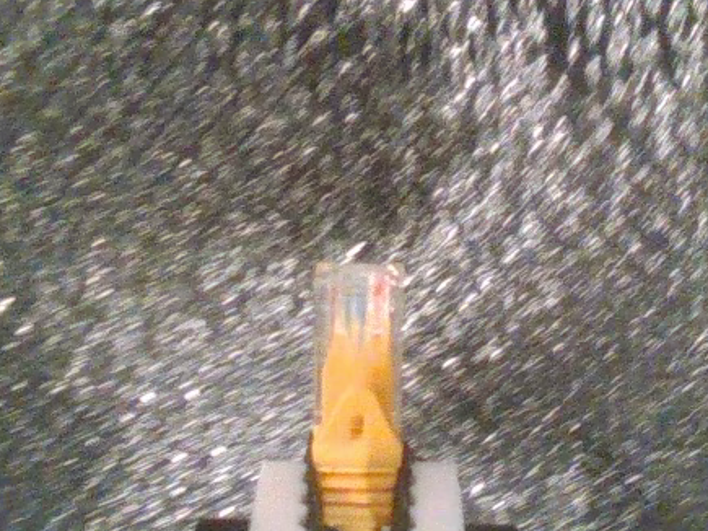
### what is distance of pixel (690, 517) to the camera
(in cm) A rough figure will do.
33 centimeters

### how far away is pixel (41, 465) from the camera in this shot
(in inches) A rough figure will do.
12 inches

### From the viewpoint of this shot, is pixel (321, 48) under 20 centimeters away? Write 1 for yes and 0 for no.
0

